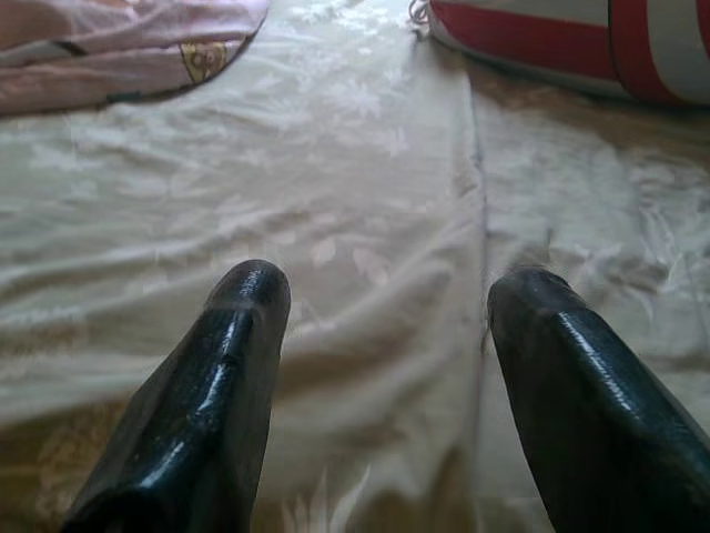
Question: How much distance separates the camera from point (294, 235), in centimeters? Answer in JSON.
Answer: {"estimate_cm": 39.0}

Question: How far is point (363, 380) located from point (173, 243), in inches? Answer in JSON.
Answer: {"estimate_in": 7.5}

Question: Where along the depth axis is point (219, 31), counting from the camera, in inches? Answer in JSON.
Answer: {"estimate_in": 22.7}

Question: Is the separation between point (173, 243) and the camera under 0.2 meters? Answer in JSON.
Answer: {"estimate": false}

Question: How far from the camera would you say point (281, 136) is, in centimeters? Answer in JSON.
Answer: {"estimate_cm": 50.0}

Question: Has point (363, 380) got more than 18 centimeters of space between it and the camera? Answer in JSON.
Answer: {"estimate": true}

